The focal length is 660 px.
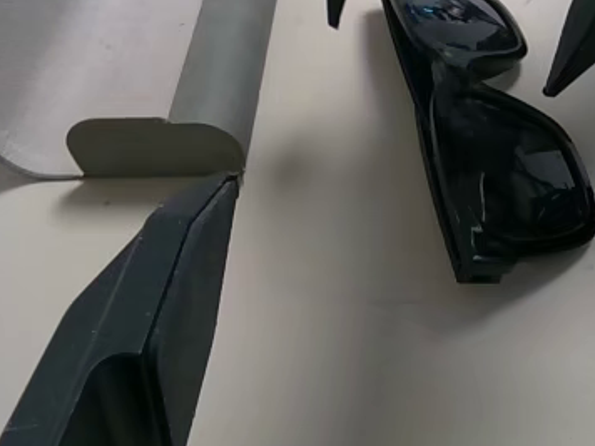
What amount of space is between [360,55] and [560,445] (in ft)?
0.522

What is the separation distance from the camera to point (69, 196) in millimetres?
230

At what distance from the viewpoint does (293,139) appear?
0.765 feet

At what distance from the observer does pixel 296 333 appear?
190mm

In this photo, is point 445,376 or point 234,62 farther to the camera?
point 234,62

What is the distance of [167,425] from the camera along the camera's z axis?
8.9 centimetres

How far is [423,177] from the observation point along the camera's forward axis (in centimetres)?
21.6

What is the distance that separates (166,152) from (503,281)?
11.4 cm

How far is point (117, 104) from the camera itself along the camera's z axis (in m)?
0.253

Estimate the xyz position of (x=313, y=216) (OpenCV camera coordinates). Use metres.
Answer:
(0.005, -0.002, 0.212)

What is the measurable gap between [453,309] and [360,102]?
9.0 centimetres

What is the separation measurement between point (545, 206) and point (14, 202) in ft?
0.571

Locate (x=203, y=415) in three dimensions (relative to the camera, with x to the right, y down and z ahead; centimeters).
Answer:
(-2.4, 5.0, 18.0)

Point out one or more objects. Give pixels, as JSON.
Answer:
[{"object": "open grey glasses case", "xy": [116, 37]}]

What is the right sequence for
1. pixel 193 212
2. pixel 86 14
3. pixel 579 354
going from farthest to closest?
pixel 86 14 → pixel 579 354 → pixel 193 212

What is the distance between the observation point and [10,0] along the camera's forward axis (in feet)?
0.738

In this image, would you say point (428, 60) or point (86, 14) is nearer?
point (428, 60)

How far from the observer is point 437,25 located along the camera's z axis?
23.7 centimetres
